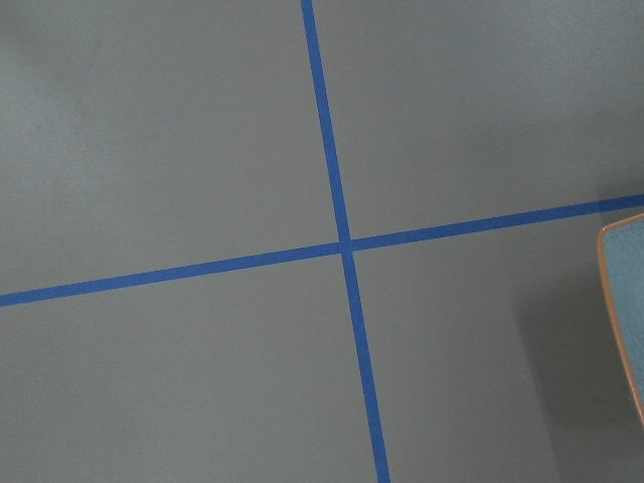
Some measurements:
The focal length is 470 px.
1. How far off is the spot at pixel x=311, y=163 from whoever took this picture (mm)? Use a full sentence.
From the lens, the spot at pixel x=311, y=163 is about 413 millimetres away.
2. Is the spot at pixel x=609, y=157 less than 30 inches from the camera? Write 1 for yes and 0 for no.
1
